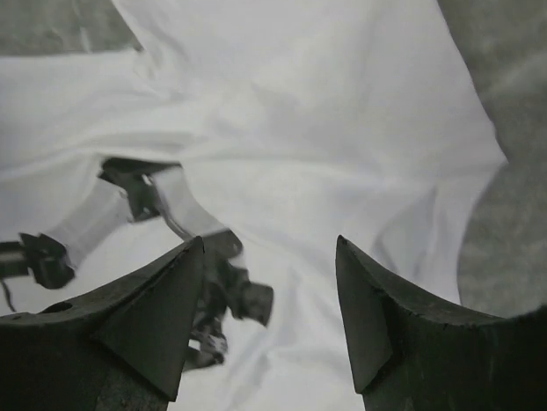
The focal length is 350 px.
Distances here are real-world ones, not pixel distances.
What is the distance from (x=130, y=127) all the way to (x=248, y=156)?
0.105 metres

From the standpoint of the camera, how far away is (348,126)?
24.9cm

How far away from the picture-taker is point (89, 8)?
10.83 inches

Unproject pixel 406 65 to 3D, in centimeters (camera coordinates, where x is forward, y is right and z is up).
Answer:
(23.1, 9.1, 9.5)

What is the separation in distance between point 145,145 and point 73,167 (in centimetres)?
7.8

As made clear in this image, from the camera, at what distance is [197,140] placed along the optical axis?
27.8 centimetres

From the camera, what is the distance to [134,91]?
282mm

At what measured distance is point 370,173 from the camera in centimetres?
25.3

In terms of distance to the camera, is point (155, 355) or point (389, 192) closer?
point (155, 355)

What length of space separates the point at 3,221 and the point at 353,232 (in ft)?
1.119

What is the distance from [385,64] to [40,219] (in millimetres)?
336

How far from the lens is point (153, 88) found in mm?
277

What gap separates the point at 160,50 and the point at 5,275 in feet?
0.938

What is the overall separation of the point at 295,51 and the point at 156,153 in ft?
0.457

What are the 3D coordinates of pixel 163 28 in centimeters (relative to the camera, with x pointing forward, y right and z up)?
(26.4, -8.5, 13.6)

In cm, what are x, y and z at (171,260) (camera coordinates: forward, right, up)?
(11.3, -3.3, -1.8)

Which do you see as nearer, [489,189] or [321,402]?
[489,189]

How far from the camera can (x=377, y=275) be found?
9.9cm

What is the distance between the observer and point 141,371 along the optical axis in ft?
0.276

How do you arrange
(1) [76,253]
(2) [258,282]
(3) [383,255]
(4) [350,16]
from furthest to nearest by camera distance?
(1) [76,253] > (2) [258,282] > (3) [383,255] > (4) [350,16]

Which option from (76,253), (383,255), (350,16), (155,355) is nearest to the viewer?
(155,355)

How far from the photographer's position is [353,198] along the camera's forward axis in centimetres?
26.0

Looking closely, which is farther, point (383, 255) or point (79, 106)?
point (79, 106)
